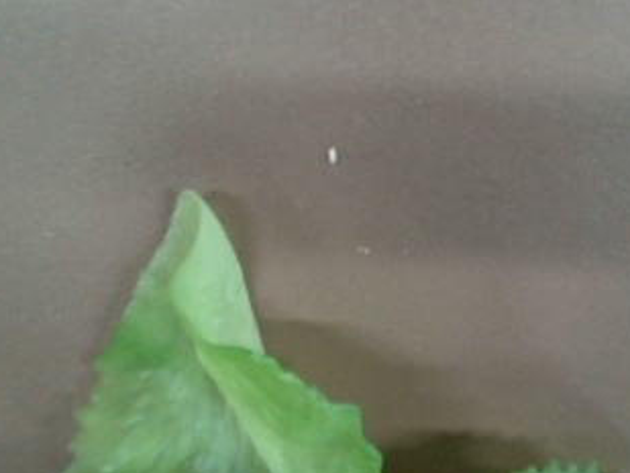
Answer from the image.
Find the distance between the surface at (586, 445) and the camera. Use cm. -> Around 15.3cm.
depth from camera for the surface at (178, 196)
Use cm. -> About 14.3cm from the camera.
Could you estimate how far the surface at (72, 392) is from the camera in cm? -> It's roughly 15.4cm from the lens.
What's the distance from my viewpoint to the surface at (182, 51) in cm? -> 13.7cm, roughly.
Could you tell me how far apart the surface at (182, 51) and the surface at (586, 445) really are in cm? -> Around 10.7cm, point to point.
